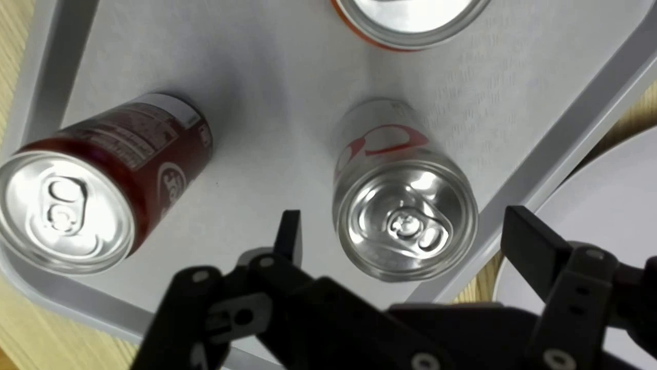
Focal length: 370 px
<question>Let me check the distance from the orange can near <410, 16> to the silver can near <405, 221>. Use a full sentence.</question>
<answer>The distance separating the orange can near <410, 16> and the silver can near <405, 221> is roughly 7.1 centimetres.</answer>
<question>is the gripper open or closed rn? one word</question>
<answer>open</answer>
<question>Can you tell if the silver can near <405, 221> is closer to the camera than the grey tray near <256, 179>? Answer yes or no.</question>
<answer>Yes.</answer>
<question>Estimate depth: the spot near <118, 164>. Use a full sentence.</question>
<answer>From the viewpoint of this photo, the spot near <118, 164> is 14.3 centimetres away.</answer>
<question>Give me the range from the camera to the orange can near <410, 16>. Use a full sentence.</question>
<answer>The depth at the orange can near <410, 16> is 11.6 centimetres.</answer>
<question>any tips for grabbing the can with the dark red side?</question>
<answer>Grip it around the sides with light force so the thin metal doesn't dent.</answer>
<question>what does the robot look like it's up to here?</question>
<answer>It looks to be reaching for one of the drink cans on the tray, probably to pick it up.</answer>
